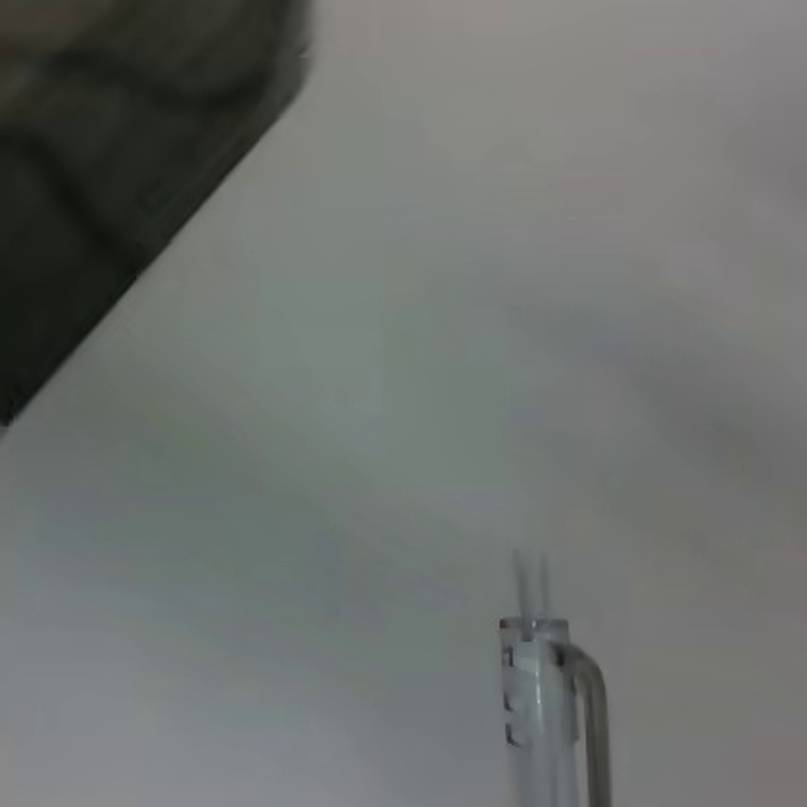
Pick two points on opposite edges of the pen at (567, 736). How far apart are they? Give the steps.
Real span: about 2.8 cm
Edges: (506, 740), (608, 734)
Span in pixels = sqrt((608 - 506)^2 + (740 - 734)^2) = 102 px
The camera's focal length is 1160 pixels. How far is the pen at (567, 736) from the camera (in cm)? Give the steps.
Distance = focal length * real span / span in pixels = 1160 * 2.8 / 102 = 31.8 cm
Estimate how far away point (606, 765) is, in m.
0.312
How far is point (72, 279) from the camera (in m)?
1.295
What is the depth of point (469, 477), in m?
0.340
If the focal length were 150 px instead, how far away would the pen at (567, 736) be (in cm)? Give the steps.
Distance = focal length * real span / span in pixels = 150 * 2.8 / 102 = 4.1 cm
